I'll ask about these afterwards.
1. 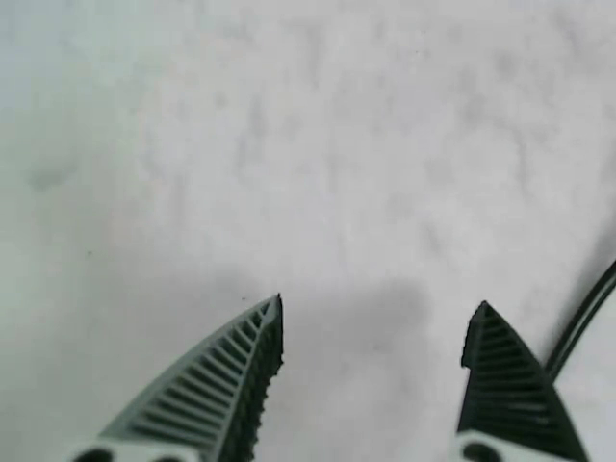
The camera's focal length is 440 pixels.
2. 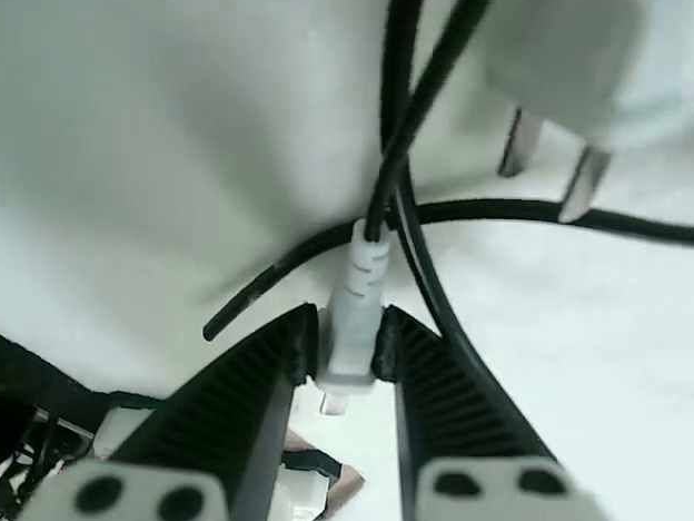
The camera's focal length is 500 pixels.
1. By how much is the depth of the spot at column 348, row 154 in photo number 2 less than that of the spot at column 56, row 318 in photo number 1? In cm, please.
3.3
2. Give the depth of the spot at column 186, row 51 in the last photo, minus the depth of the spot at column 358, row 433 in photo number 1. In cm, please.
-3.4
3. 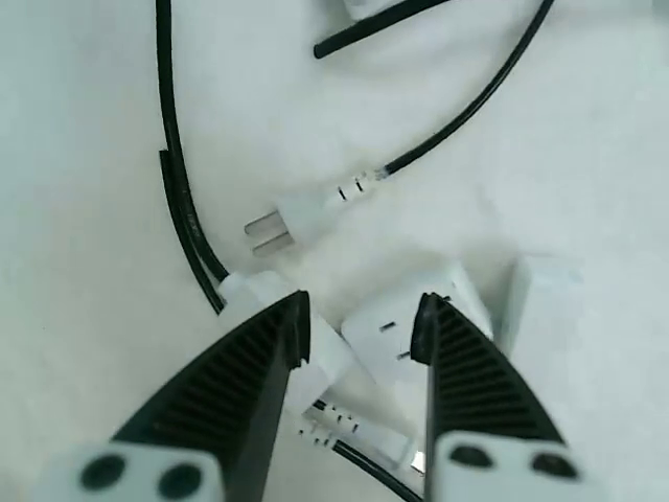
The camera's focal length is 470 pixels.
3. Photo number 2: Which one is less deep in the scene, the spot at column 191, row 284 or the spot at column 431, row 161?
spot at column 431, row 161
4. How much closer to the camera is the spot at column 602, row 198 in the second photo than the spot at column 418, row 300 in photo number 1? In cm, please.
2.8
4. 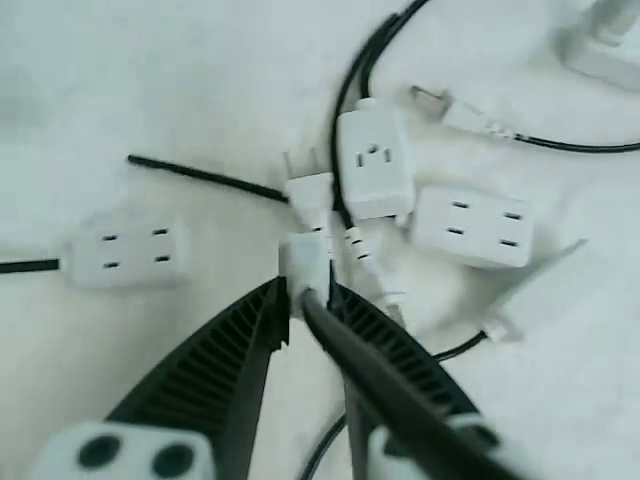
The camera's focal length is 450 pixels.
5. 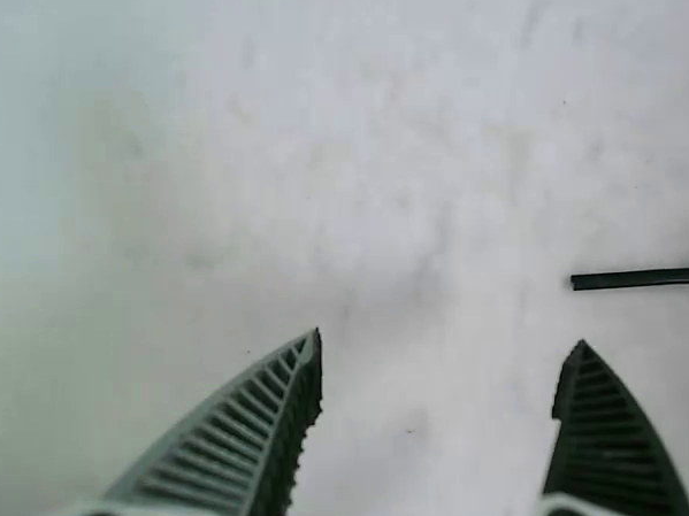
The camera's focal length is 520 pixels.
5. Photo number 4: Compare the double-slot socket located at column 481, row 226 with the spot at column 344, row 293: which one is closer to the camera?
spot at column 344, row 293
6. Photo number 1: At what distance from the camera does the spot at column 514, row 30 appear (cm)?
13.4
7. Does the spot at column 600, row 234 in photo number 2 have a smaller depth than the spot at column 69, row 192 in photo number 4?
yes
